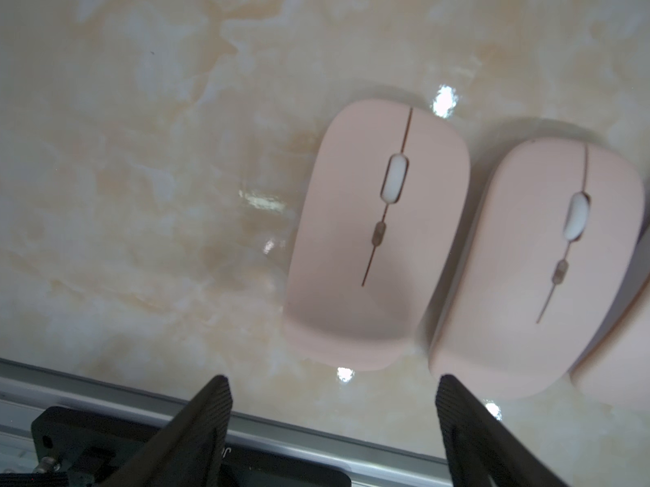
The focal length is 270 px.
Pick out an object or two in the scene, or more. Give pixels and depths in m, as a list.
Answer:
- table [117,168]: 0.124 m

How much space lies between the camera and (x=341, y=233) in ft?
0.339

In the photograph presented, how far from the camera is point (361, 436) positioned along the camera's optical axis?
162mm

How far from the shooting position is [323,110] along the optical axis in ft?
0.352

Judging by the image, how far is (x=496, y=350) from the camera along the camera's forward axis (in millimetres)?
108

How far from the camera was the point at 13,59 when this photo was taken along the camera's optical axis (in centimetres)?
11.3

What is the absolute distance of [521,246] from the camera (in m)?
0.095

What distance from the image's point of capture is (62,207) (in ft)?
0.436

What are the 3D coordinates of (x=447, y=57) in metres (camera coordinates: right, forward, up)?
(0.045, 0.097, 0.064)

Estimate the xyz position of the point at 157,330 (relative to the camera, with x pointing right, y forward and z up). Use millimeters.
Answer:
(-90, 151, -44)

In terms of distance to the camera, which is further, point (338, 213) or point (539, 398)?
point (539, 398)

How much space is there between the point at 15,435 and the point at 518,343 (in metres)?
0.237

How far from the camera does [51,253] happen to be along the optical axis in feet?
0.465

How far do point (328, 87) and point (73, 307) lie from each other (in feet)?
0.553

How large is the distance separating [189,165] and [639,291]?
19.0 cm

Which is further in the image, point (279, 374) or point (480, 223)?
point (279, 374)

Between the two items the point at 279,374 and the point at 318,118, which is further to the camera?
the point at 279,374

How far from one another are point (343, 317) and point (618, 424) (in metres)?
0.164
